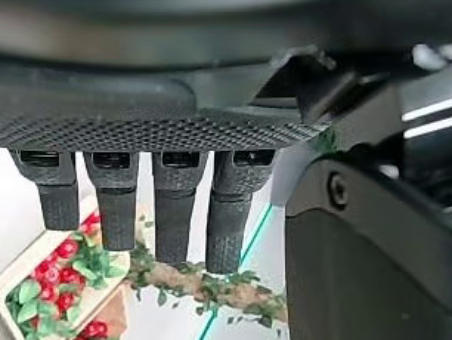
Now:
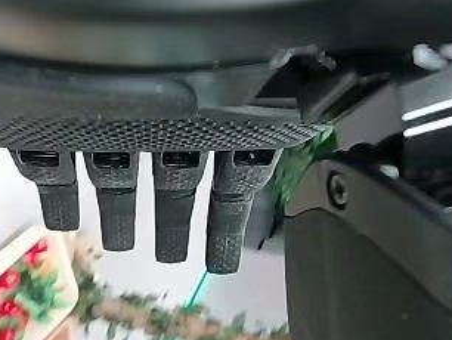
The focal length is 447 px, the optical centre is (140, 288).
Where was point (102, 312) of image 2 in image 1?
[153, 279]
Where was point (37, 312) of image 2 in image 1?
[93, 279]
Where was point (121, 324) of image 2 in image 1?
[172, 291]
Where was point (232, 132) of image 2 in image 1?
on the gripper
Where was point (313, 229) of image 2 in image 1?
on the gripper
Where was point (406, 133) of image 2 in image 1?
on the gripper
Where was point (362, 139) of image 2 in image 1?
on the gripper
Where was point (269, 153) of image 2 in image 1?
on the gripper
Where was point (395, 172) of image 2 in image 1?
on the gripper
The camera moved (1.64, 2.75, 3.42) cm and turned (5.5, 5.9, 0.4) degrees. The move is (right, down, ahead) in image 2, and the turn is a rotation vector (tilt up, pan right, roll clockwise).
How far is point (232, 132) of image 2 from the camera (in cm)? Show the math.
Match in image 1: it moves with the camera, so can't triangulate
Depth ≈ 8.4 cm
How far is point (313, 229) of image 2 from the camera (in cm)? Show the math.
Match in image 1: it moves with the camera, so can't triangulate
Depth ≈ 7.6 cm
